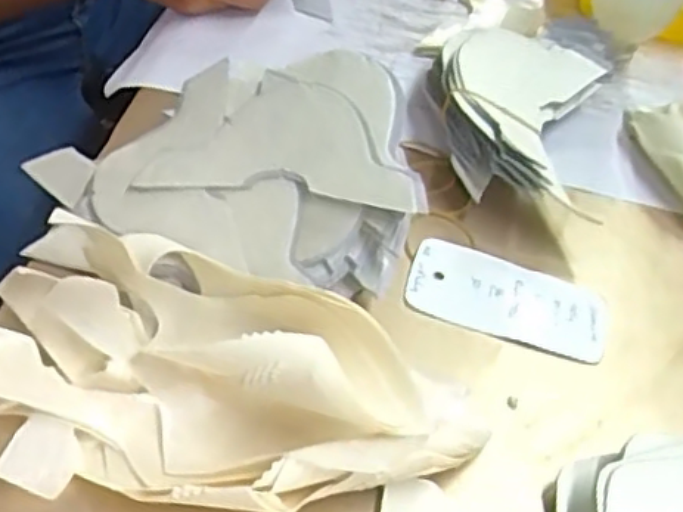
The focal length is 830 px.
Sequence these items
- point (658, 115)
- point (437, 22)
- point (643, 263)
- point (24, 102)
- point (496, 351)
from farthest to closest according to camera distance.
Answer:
point (24, 102)
point (437, 22)
point (658, 115)
point (643, 263)
point (496, 351)

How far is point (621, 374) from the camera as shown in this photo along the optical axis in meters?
0.409

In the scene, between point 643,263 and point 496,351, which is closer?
point 496,351

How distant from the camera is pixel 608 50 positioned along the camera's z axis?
0.526 m

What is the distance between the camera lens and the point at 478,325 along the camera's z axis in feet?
1.370

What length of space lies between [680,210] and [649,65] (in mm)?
144

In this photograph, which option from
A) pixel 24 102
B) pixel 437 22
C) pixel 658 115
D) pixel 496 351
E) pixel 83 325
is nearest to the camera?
pixel 83 325

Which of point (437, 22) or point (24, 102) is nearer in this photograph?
point (437, 22)

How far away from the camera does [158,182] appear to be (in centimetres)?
41.9

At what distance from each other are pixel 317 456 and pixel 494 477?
0.093 metres

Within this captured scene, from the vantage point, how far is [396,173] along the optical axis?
0.399 m

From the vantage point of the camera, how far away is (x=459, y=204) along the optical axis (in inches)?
18.53

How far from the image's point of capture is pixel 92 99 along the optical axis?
800 mm

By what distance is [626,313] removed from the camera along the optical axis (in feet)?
1.423

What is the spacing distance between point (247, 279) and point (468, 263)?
0.431ft

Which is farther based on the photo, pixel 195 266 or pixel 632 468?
pixel 195 266

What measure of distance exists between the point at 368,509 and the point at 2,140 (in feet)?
1.616

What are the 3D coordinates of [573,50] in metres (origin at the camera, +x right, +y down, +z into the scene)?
(0.143, -0.127, 0.520)

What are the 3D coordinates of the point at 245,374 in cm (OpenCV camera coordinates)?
(-3.8, 4.7, 33.2)

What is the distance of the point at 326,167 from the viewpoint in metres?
0.410

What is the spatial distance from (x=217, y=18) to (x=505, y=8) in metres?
0.207

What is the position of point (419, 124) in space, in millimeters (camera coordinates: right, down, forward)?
(50, -84, 535)

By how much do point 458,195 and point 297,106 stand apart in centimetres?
10.5
